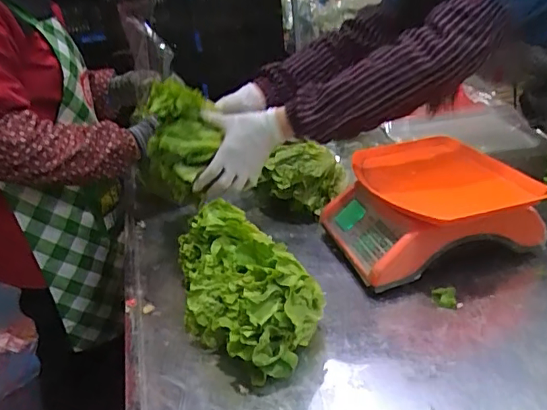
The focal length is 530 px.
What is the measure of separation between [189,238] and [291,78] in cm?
40.2

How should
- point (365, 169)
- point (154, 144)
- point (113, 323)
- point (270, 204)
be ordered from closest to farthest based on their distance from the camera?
point (154, 144) → point (365, 169) → point (270, 204) → point (113, 323)

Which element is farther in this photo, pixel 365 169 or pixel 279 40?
pixel 279 40

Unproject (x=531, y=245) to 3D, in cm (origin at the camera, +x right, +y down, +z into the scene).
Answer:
(40.3, 6.3, 81.3)

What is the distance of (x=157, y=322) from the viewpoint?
0.789 metres

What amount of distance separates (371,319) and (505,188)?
0.288 meters

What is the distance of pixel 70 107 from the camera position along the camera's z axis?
1.071 m

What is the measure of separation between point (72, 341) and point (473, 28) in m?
1.008

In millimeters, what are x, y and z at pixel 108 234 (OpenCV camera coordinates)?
(-366, 65, 1174)

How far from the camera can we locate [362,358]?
0.661 meters

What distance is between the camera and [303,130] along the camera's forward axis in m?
0.853

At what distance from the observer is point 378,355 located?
26.15 inches

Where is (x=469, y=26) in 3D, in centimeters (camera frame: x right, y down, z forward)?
(30.5, -27.8, 81.2)

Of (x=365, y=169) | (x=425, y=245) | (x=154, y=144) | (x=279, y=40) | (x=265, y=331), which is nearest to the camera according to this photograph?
(x=265, y=331)

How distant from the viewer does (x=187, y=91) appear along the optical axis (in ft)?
2.824

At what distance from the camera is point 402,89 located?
2.550ft

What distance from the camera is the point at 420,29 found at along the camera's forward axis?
78.2 centimetres

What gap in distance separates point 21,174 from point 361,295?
600mm

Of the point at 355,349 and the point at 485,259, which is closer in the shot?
the point at 355,349

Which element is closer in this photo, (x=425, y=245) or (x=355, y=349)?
(x=355, y=349)

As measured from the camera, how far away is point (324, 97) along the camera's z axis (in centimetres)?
79.8

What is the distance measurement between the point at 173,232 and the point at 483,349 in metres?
0.615

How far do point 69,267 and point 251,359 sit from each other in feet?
2.053
